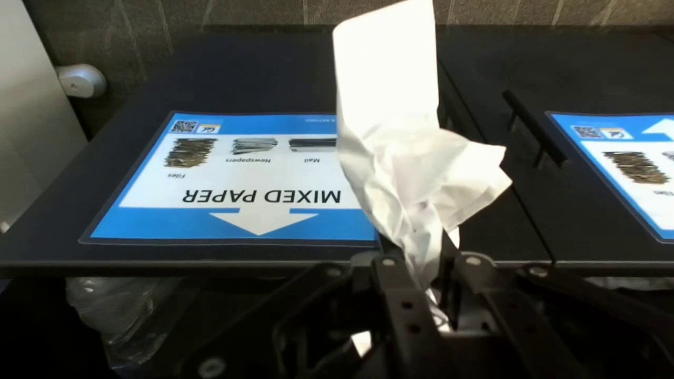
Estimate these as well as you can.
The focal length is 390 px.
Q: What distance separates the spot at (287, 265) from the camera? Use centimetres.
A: 30.5 centimetres.
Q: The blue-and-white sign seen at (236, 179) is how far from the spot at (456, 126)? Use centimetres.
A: 27.5 centimetres.
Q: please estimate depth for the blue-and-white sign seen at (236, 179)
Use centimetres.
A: 38.7 centimetres.
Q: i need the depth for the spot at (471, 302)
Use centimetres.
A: 12.1 centimetres.
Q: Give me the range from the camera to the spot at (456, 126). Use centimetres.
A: 48.1 centimetres.
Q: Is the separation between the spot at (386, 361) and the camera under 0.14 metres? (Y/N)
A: Y.
